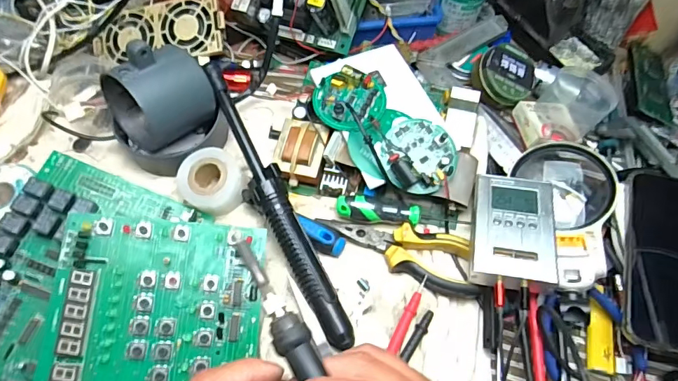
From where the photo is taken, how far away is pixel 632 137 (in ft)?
1.598

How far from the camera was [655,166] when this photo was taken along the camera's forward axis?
18.48 inches

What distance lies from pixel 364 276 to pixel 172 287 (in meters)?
0.168

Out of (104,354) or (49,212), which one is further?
(49,212)

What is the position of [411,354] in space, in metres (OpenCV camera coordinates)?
(0.061, 0.138, 0.389)

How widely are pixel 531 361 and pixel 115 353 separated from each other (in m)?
0.337

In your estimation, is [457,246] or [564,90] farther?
[564,90]

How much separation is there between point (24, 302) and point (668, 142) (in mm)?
644

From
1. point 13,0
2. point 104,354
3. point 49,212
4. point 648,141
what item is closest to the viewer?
point 104,354

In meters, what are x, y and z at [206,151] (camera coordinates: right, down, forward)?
(-0.126, -0.037, 0.441)

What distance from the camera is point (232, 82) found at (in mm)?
511

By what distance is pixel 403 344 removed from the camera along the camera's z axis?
392 mm

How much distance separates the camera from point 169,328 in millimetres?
369

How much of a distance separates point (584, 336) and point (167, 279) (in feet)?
1.219

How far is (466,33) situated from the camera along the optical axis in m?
0.539

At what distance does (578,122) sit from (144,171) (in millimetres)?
463

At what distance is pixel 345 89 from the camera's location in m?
0.460

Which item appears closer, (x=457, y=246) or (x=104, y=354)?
(x=104, y=354)

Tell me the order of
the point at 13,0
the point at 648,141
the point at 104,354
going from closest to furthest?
1. the point at 104,354
2. the point at 648,141
3. the point at 13,0

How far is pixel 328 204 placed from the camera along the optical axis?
45.6cm

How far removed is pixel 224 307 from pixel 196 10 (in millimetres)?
308

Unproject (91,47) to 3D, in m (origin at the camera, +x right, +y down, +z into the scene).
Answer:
(-0.268, -0.154, 0.501)

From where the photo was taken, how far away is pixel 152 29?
49.4cm
